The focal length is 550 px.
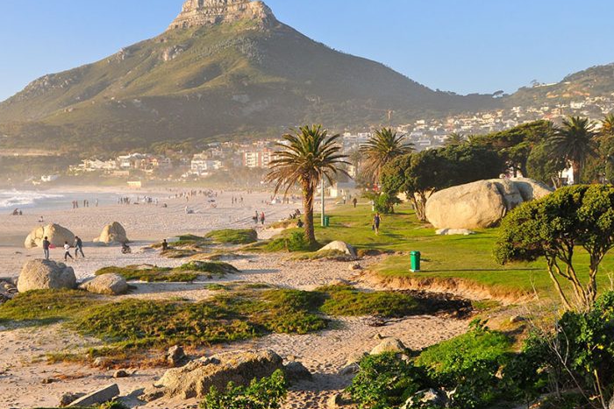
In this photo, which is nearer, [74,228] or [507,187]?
[507,187]

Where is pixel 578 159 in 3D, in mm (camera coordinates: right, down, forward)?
(30251, -4912, 64978)

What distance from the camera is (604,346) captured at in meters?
11.3

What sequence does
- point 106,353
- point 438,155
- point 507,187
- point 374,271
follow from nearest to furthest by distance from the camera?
point 106,353
point 374,271
point 507,187
point 438,155

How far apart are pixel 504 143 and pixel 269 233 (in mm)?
35714

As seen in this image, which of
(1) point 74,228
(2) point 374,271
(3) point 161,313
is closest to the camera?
(3) point 161,313

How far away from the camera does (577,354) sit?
11.4 metres

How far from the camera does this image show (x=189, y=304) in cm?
2745

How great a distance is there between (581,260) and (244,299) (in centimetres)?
1678

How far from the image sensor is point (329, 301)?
27.4 meters

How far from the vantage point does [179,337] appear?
72.9 feet

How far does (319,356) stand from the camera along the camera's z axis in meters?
20.0

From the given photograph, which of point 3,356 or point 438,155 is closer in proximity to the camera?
point 3,356

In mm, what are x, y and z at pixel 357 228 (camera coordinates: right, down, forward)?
(4930, 2421, 55288)

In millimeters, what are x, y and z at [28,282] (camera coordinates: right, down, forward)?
(-17074, 4785, 31804)

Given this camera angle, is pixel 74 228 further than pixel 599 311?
Yes

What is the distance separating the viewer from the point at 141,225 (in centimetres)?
7710

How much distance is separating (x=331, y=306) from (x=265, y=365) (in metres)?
10.5

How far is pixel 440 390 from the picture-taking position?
12429mm

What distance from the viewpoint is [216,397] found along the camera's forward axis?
43.1 ft

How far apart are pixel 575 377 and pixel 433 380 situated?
2.96 m

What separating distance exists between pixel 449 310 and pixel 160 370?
1292cm

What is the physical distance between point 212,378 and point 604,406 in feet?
31.9
